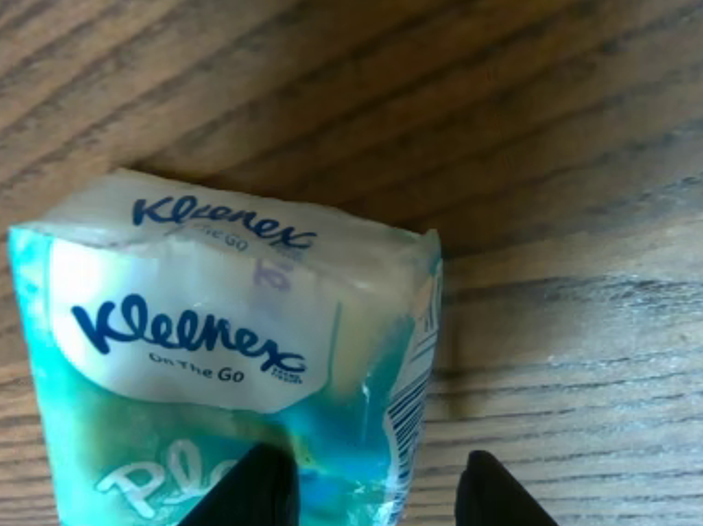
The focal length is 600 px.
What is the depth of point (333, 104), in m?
0.08
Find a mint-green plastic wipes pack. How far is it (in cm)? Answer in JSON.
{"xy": [229, 310], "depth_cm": 7.8}
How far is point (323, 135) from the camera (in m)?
0.09
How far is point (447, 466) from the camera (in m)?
0.11
